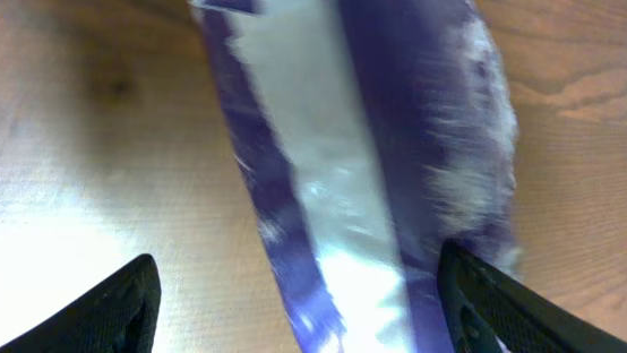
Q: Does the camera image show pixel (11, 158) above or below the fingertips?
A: Pixel (11, 158) appears above the fingertips in the camera image.
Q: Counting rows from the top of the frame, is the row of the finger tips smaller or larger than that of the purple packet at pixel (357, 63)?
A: The row number is larger for the finger tips.
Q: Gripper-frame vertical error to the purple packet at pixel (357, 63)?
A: Shift 5.3 centimetres up.
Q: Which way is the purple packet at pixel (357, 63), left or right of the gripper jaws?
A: Should be right.
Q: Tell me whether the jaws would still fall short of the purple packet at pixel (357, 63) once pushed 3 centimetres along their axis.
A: no
